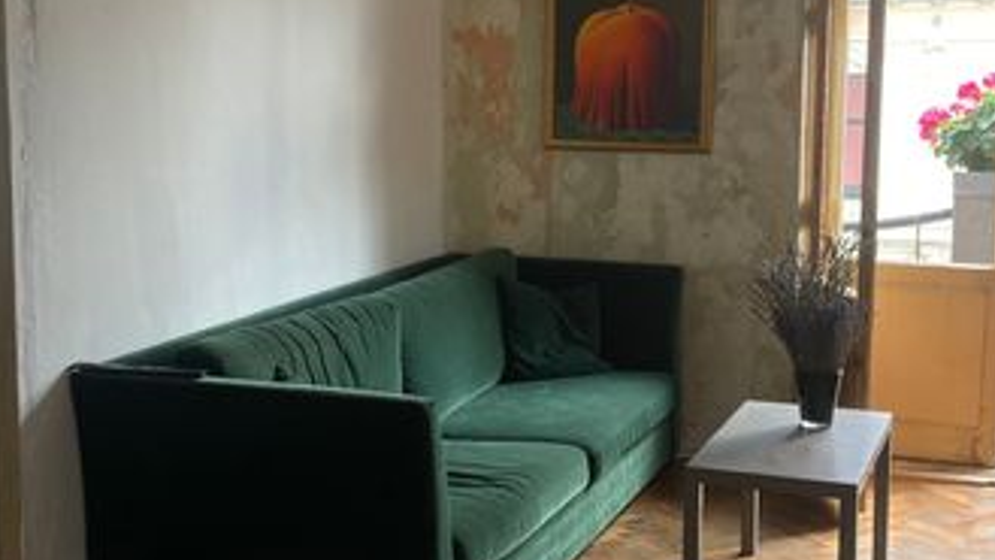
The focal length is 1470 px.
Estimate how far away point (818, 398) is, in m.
4.19
